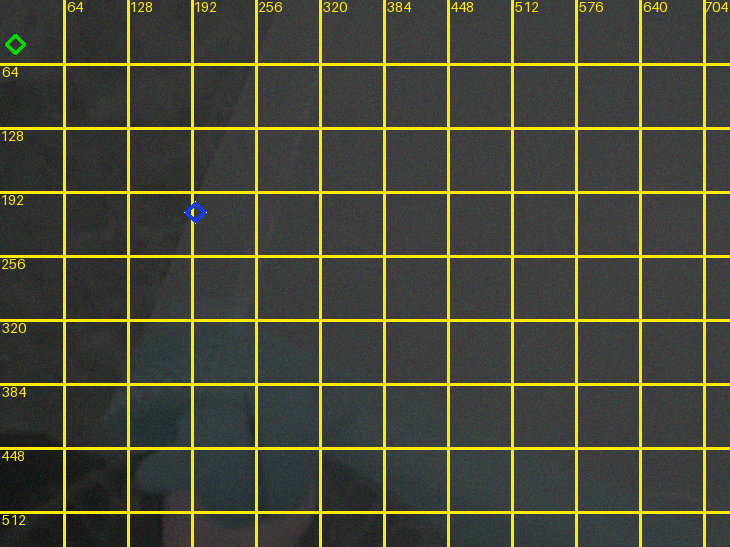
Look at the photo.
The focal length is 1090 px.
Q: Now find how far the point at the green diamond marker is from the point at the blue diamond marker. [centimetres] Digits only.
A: 5.4
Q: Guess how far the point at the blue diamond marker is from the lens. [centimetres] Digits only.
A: 23.0
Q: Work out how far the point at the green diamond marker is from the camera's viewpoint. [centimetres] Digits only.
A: 23.5
